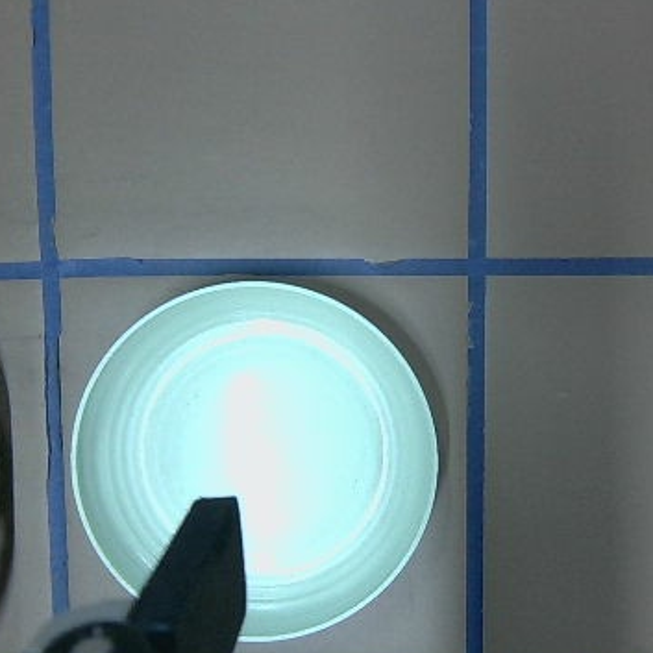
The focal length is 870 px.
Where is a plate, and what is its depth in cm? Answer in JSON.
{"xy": [258, 391], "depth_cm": 48.2}
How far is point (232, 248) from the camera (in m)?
0.483
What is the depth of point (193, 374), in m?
0.479
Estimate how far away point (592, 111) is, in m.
0.482
